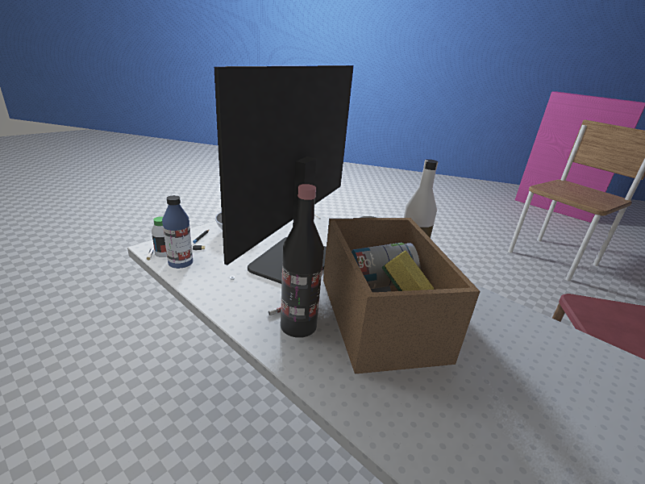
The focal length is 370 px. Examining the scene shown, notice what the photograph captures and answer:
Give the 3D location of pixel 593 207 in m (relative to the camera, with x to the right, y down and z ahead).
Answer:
(1.497, -0.189, 2.045)

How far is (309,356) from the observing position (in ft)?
2.274

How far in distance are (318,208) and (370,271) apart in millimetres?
2206

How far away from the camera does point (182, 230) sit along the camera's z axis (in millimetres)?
880

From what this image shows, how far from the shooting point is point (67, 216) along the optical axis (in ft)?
8.041

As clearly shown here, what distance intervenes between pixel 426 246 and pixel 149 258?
678mm

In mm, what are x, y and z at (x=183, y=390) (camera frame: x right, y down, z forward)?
(-499, 531, 1330)

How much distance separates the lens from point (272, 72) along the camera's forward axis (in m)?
0.669

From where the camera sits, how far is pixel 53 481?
1.030 m

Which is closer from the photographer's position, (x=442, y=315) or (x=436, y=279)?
(x=442, y=315)

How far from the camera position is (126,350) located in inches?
57.96

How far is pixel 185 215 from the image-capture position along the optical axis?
0.884m

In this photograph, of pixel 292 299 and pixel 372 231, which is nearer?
pixel 292 299

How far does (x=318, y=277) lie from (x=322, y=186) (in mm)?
401

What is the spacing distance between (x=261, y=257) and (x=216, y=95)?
0.490 meters

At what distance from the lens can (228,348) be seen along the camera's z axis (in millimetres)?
1527

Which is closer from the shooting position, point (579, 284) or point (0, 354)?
point (0, 354)
